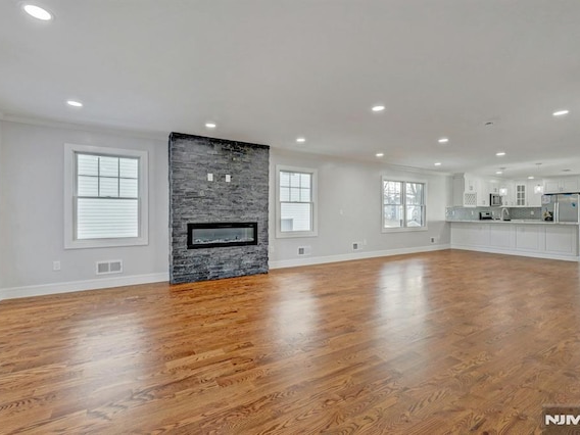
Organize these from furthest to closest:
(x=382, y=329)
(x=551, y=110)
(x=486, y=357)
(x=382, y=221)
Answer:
(x=382, y=221), (x=551, y=110), (x=382, y=329), (x=486, y=357)

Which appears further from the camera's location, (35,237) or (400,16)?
(35,237)

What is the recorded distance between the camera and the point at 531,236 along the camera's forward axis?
329 inches

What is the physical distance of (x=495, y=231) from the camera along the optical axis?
30.0 feet

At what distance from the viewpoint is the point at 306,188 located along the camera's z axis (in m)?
7.01

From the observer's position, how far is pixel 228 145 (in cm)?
560

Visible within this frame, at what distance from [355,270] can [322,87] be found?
4.07m

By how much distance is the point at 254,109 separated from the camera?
396cm

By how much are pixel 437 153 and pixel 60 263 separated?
24.5 ft

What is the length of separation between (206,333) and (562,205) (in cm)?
1272

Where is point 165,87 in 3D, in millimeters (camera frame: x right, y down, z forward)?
(-1349, -1414, 3214)

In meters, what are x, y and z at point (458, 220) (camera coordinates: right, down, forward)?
(5.51, 0.08, 9.98)

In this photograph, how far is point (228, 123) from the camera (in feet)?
14.9

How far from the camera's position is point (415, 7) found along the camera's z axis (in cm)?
198

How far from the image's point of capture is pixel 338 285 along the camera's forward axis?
4.98 m

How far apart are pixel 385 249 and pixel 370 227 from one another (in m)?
0.87

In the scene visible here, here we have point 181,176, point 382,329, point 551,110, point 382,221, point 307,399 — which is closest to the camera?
point 307,399

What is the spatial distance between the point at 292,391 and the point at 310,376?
233 millimetres

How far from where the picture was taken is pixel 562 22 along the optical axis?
216 centimetres

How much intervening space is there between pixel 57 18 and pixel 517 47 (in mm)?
3473

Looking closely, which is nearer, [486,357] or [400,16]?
[400,16]

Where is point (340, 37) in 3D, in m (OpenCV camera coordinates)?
(0.38, -1.38, 2.31)

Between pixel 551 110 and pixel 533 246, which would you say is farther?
pixel 533 246
